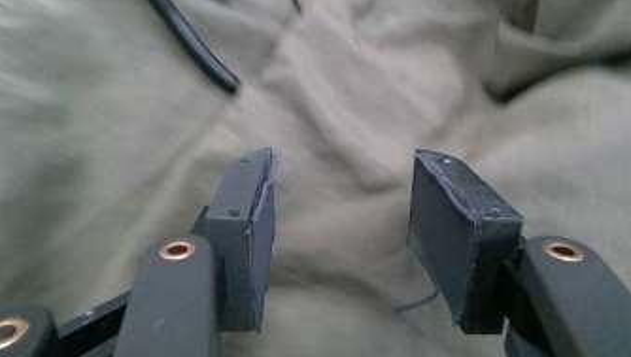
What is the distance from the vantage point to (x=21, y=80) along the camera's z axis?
141 millimetres

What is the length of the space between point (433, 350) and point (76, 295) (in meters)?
0.100

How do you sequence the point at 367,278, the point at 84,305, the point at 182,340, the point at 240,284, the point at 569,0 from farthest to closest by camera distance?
the point at 569,0 → the point at 367,278 → the point at 84,305 → the point at 240,284 → the point at 182,340

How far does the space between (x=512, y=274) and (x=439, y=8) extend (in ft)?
0.608

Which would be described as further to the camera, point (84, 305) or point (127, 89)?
point (127, 89)

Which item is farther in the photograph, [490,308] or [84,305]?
[84,305]

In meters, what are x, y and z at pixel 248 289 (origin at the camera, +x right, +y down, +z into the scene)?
(-0.013, 0.021, 0.077)

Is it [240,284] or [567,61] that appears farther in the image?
[567,61]

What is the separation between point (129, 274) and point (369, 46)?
0.144 metres

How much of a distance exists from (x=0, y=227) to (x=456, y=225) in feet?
0.422

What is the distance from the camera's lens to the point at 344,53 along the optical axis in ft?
0.609

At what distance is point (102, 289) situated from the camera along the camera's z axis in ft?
0.345

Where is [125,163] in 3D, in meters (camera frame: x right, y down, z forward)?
(-0.066, -0.005, 0.141)

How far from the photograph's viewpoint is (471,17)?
0.721ft

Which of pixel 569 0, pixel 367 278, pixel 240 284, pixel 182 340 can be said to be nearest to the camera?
pixel 182 340

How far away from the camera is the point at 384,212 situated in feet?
0.504

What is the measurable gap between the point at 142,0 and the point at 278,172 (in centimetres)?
9.9

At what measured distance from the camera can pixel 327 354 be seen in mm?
132

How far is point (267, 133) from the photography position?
160 mm

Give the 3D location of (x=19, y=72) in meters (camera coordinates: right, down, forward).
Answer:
(-0.106, -0.038, 0.142)

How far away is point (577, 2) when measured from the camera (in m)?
0.179

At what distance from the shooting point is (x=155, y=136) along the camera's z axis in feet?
0.485

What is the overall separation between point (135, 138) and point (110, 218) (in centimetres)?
3.0
